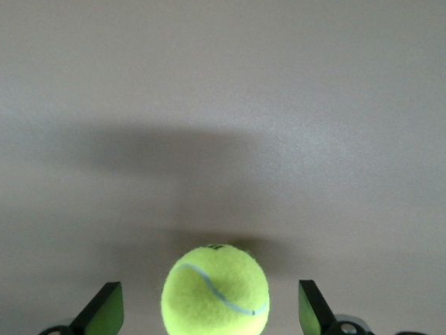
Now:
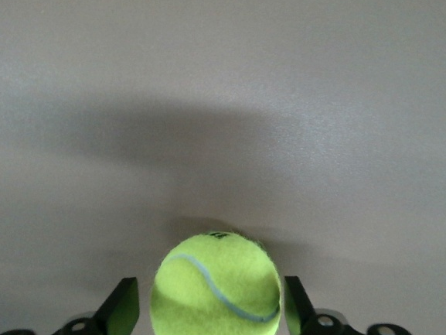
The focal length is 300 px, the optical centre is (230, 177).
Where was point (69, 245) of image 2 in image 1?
[87, 256]
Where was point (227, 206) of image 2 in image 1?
[228, 215]
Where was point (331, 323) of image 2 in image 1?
on the gripper
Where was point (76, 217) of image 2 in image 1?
[94, 230]
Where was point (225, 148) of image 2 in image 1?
[224, 162]
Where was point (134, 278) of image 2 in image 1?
on the gripper
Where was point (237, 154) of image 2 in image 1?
[235, 167]
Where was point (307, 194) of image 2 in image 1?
[299, 200]
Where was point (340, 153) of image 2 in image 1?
[326, 162]
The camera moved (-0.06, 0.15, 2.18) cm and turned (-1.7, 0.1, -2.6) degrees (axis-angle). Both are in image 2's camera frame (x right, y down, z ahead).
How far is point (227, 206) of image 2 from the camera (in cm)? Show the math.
Match in image 1: (228, 215)
Lens distortion: small
With the camera's turn undone = (228, 215) rotated by (1.7, -0.1, 2.6) degrees = (226, 206)
Parallax in x = 226 - 227 = -1 px, too small to triangulate
Depth by eye ≈ 18.0 cm
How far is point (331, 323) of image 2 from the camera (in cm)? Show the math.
Match in image 1: it moves with the camera, so can't triangulate
Depth by eye ≈ 10.7 cm
